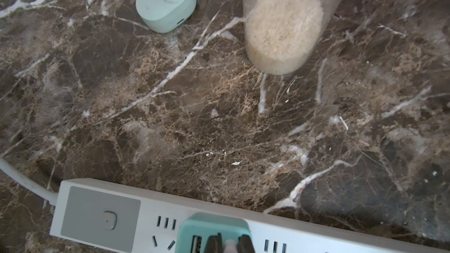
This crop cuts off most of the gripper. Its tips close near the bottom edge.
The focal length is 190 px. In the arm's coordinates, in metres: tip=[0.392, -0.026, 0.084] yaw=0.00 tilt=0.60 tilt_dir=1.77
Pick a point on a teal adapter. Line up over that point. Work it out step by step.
Teal adapter: pixel (202, 226)
Where the gripper would land: (228, 244)
Error right in the picture ≈ -0.016 m
Error up in the picture ≈ 0.004 m
Picture right, in the arm's axes = (cos(yaw), sin(yaw)) = (cos(0.00), sin(0.00)) = (1.000, 0.000)
Picture up, in the arm's axes = (-sin(yaw), cos(yaw)) = (0.000, 1.000)
Move = error right × picture right + error up × picture up = -0.016 × (1.000, 0.000) + 0.004 × (0.000, 1.000) = (-0.016, 0.004) m
Target = tip + move = (0.392, -0.026) + (-0.016, 0.004) = (0.376, -0.022) m
Length of the move = √((-0.016)² + 0.004²) = 0.016 m
Lined up to begin with (within 0.02 m)? 0.016 < 0.02, so yes
